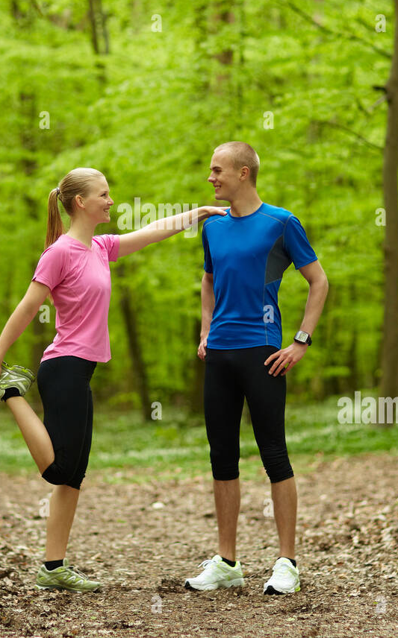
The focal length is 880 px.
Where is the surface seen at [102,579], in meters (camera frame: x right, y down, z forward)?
(-0.58, 1.55, 5.33)

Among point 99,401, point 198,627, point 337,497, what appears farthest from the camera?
point 99,401

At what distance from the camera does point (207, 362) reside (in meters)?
4.79

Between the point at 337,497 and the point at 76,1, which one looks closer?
the point at 337,497

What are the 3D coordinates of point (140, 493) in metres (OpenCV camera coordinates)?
(-0.64, 1.89, 9.62)

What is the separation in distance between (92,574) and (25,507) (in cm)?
310

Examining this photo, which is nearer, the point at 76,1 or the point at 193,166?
the point at 76,1

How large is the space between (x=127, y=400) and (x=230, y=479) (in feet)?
58.0

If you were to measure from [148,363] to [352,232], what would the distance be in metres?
11.9

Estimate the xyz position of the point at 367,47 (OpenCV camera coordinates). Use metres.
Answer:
(2.59, -4.18, 13.32)

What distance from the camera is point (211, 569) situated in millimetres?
4944

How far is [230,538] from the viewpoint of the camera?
496 cm

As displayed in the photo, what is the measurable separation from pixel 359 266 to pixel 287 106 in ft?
10.2

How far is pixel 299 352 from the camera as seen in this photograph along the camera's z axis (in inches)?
181

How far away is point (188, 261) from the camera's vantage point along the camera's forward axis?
1409 centimetres

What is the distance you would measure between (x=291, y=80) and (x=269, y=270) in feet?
48.0

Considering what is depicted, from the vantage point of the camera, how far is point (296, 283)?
1438cm

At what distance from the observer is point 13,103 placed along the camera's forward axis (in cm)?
1830

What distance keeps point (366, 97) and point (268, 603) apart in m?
10.2

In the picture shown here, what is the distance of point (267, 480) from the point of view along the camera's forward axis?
985cm

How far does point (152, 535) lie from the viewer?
7.10 meters

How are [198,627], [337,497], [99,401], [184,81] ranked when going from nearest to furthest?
1. [198,627]
2. [337,497]
3. [184,81]
4. [99,401]

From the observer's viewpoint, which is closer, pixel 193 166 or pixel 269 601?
pixel 269 601
